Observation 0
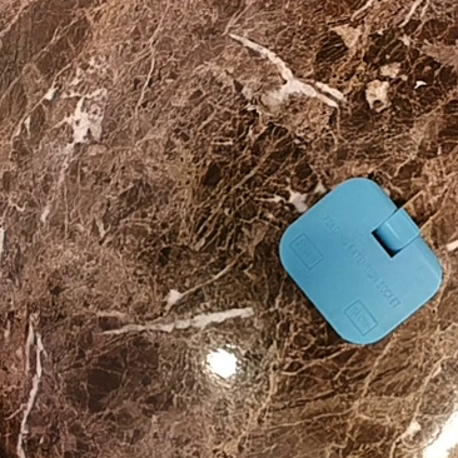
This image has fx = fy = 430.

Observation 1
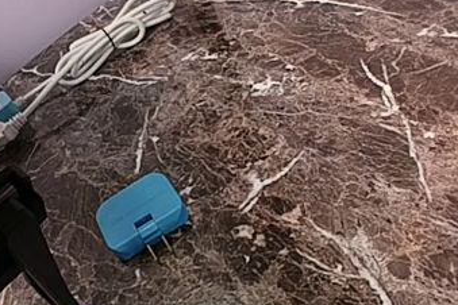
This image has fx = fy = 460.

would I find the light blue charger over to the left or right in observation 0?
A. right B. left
A.
